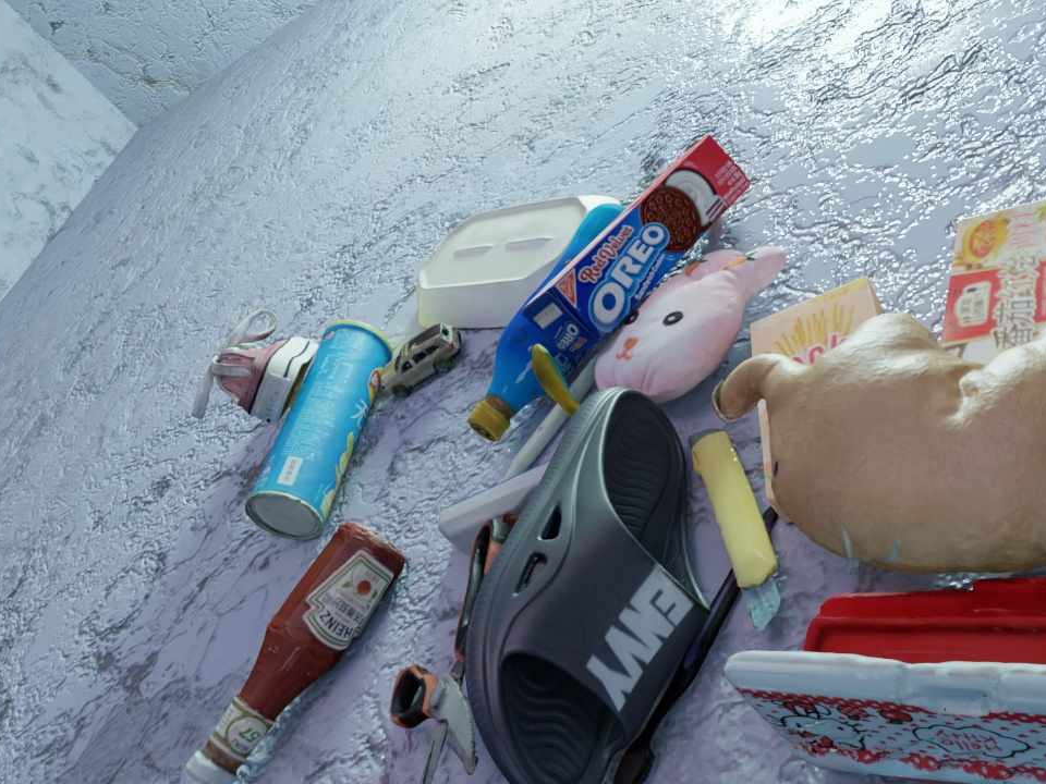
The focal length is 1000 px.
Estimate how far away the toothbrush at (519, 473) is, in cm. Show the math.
Edges: (594, 377), (441, 533)
Real size across the view ≈ 16.6 cm
Apparent size = √((594 − 441)² + (533 − 377)²) = 219 px
Depth = focal length × real size ÷ apparent size = 1000 × 16.6 ÷ 219 = 75.8 cm
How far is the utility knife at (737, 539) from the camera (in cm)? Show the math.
Edges: (702, 431), (772, 618)
Real size across the view ≈ 11.8 cm
Apparent size = √((772 − 702)² + (618 − 431)²) = 200 px
Depth = focal length × real size ÷ apparent size = 1000 × 11.8 ÷ 200 = 59.0 cm
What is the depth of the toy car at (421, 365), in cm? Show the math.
Edges: (381, 384), (460, 335)
Real size across the view ≈ 8.8 cm
Apparent size = √((460 − 381)² + (384 − 335)²) = 93 px
Depth = focal length × real size ÷ apparent size = 1000 × 8.8 ÷ 93 = 94.6 cm
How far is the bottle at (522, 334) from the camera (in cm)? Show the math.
Edges: (596, 203), (494, 442)
Real size across the view ≈ 20.8 cm
Apparent size = √((596 − 494)² + (442 − 203)²) = 260 px
Depth = focal length × real size ÷ apparent size = 1000 × 20.8 ÷ 260 = 80.0 cm
